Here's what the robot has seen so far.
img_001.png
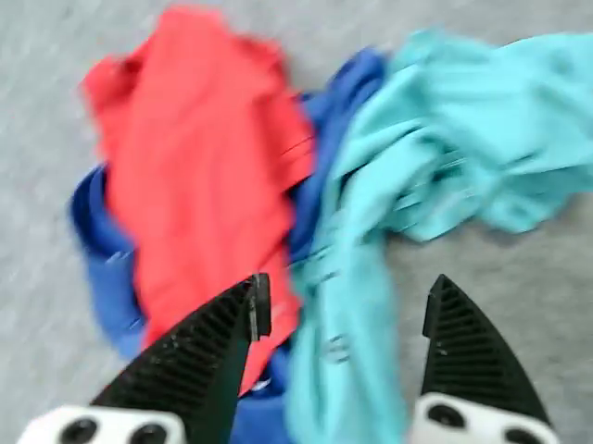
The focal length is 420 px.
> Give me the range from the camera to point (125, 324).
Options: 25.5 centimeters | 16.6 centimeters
25.5 centimeters
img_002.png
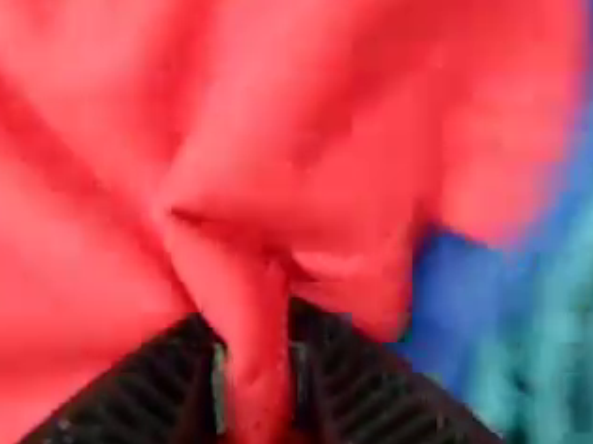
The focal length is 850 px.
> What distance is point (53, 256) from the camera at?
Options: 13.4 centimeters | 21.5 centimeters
13.4 centimeters
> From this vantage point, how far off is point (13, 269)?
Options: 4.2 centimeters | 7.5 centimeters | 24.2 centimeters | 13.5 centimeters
13.5 centimeters
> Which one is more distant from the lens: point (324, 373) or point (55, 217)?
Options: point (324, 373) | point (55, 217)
point (55, 217)
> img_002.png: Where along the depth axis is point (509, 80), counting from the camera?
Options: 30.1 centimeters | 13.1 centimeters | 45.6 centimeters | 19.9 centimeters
13.1 centimeters
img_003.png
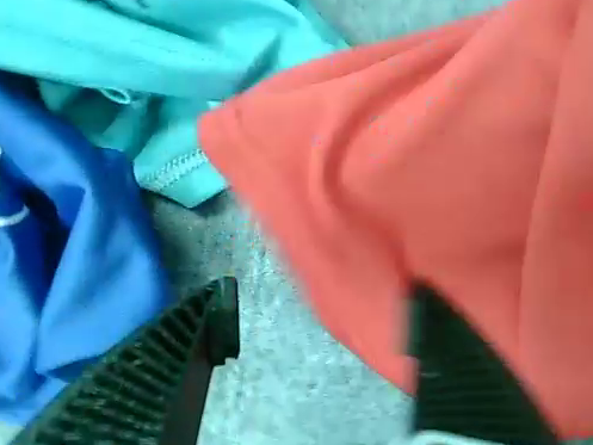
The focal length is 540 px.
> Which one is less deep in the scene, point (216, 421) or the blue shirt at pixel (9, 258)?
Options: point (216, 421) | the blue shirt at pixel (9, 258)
the blue shirt at pixel (9, 258)
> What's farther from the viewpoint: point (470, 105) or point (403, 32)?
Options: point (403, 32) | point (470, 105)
point (403, 32)
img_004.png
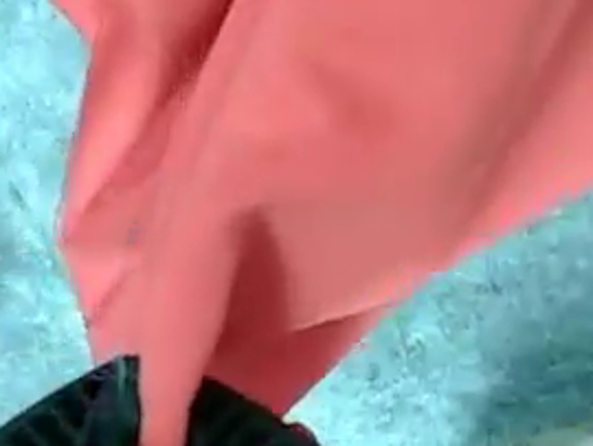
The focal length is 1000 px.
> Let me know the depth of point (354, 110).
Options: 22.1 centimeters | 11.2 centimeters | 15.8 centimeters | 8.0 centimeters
15.8 centimeters
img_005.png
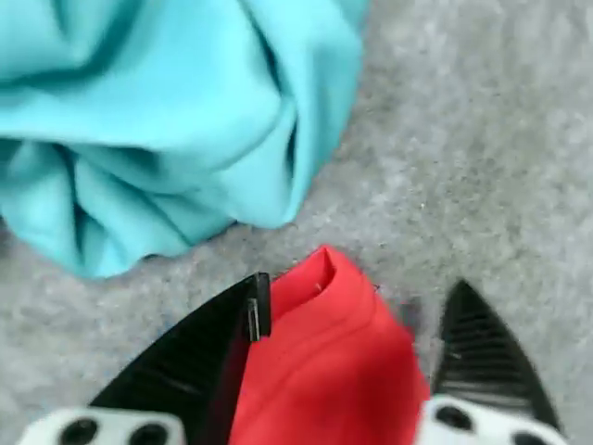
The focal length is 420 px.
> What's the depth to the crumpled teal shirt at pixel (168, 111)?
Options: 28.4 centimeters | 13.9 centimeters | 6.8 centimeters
6.8 centimeters
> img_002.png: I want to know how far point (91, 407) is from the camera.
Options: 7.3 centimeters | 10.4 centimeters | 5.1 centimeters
10.4 centimeters
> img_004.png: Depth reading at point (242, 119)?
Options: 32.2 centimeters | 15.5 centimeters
15.5 centimeters
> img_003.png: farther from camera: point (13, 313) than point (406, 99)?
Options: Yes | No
Yes
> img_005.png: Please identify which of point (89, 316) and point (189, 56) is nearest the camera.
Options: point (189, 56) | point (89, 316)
point (189, 56)
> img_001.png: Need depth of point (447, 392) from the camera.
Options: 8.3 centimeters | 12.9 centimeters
8.3 centimeters
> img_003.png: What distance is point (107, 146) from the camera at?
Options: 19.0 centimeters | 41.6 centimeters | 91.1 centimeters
19.0 centimeters
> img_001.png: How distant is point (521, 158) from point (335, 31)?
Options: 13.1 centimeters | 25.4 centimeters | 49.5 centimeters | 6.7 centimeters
13.1 centimeters
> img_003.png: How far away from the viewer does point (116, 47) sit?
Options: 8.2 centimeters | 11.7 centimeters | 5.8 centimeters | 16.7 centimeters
16.7 centimeters
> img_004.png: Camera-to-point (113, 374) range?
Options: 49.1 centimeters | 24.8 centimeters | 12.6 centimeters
12.6 centimeters
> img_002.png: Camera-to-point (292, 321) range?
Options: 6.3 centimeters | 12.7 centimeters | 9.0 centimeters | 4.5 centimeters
12.7 centimeters
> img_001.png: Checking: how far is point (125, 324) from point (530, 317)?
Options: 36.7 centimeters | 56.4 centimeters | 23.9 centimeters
23.9 centimeters
